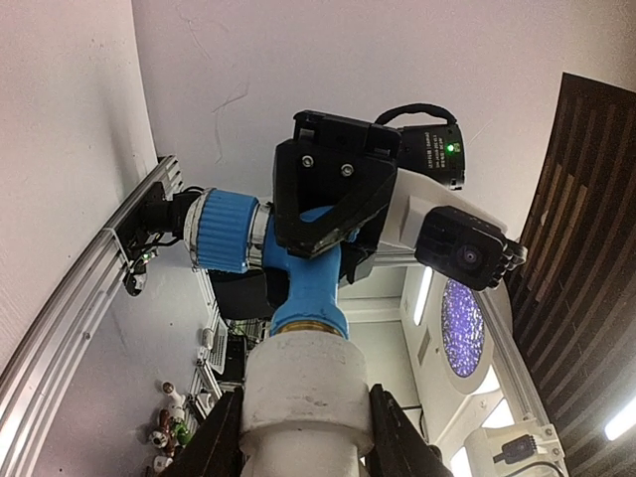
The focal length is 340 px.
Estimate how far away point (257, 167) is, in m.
0.757
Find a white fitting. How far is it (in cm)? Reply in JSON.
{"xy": [305, 424], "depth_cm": 6.9}
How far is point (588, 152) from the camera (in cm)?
155.4
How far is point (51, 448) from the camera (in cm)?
28.3
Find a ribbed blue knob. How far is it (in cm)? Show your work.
Pixel: (229, 211)
Edge pixels: (219, 269), (231, 193)
Span in pixels = √((231 − 219)² + (269 − 193)²) = 77 px
Actual span ≈ 3.4 cm
Depth = focal length × actual span / span in pixels = 340 × 3.4 / 77 = 15.0 cm
